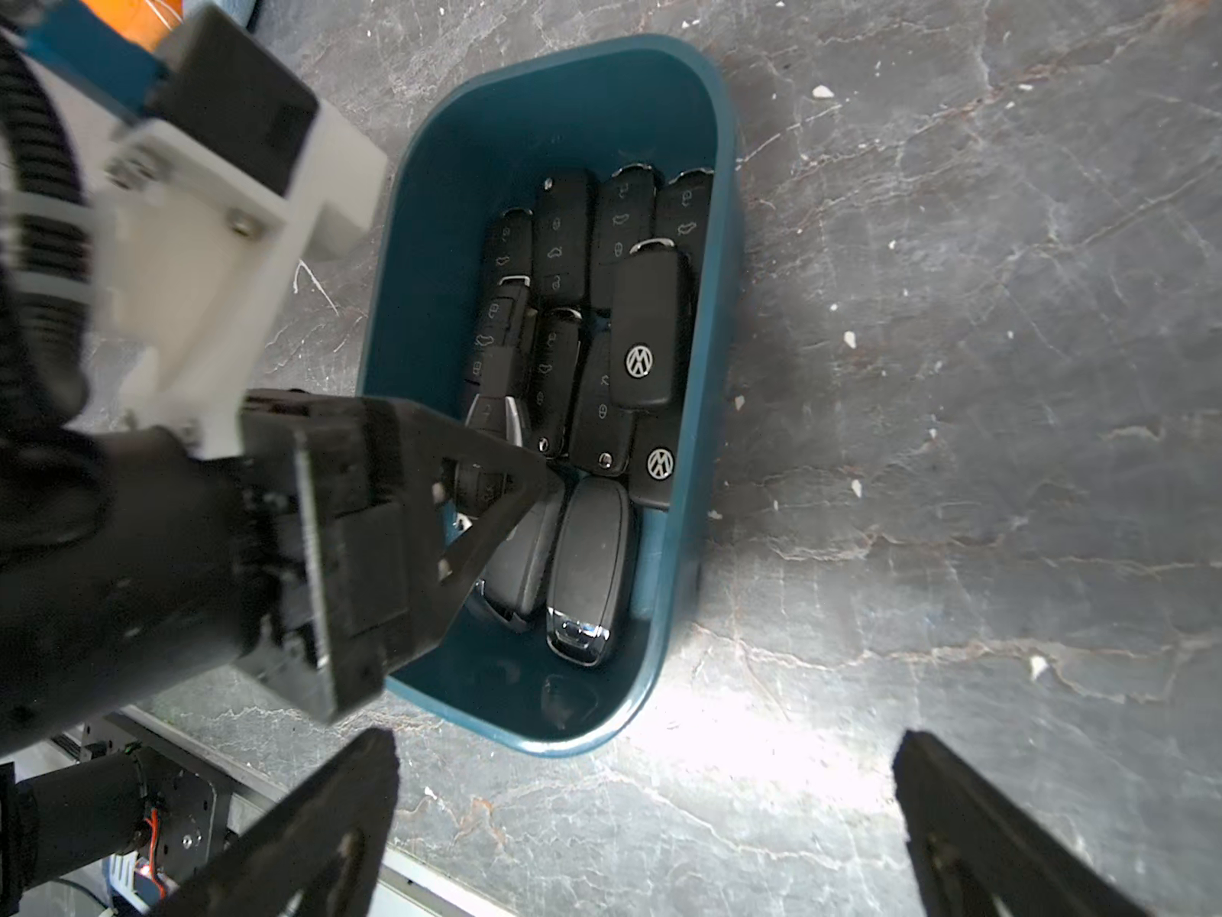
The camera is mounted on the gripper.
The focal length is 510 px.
Let me know the length of the smooth chrome-tipped fob at (589, 571). In inches, please. 3.1
The whole box at (551, 104) — depth? In inches, please. 8.9
